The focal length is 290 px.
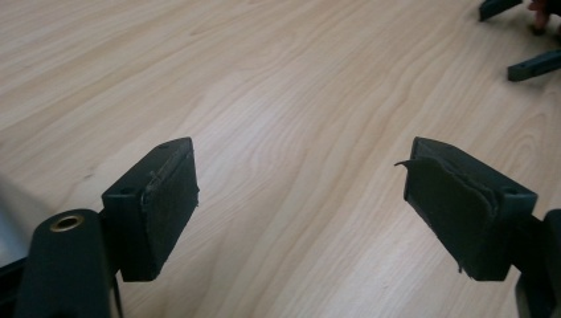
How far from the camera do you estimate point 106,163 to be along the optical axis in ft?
0.68

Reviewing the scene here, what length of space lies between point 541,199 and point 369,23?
0.773ft

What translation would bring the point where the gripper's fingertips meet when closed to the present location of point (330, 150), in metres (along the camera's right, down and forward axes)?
(0.031, -0.009, 0.128)

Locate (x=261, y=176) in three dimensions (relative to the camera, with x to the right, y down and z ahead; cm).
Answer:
(-1.5, 1.4, 22.1)

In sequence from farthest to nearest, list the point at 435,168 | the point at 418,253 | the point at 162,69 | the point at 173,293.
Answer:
1. the point at 162,69
2. the point at 418,253
3. the point at 173,293
4. the point at 435,168

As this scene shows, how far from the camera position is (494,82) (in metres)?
0.30

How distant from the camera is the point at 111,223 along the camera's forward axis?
7.0cm

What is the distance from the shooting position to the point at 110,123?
0.733 ft

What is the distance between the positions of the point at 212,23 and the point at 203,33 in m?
0.02

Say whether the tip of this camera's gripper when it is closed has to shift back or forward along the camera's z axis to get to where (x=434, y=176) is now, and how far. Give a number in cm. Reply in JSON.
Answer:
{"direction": "back", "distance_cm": 2.4}

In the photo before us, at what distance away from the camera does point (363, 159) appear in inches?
9.42

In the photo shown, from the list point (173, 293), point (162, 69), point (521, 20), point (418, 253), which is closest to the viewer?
point (173, 293)

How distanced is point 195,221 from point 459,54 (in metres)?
0.32

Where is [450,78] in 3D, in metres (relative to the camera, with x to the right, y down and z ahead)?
(0.176, -0.083, 0.296)

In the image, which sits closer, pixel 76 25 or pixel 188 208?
pixel 188 208

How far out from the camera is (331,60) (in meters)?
0.29

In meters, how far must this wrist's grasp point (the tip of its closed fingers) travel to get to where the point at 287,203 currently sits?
0.11

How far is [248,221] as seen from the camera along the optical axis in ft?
0.67

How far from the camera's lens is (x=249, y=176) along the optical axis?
220 millimetres

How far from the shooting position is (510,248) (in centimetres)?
7.0

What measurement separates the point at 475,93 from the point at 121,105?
335 millimetres

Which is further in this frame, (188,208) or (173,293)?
(173,293)

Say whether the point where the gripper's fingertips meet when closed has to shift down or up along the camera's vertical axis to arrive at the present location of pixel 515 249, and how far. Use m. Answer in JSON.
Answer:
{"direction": "down", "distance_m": 0.020}

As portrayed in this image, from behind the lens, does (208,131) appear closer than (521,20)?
Yes

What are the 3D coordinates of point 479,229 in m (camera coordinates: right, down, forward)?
(0.050, 0.018, 0.071)

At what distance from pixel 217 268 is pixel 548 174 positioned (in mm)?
297

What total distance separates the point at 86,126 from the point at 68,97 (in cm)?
3.3
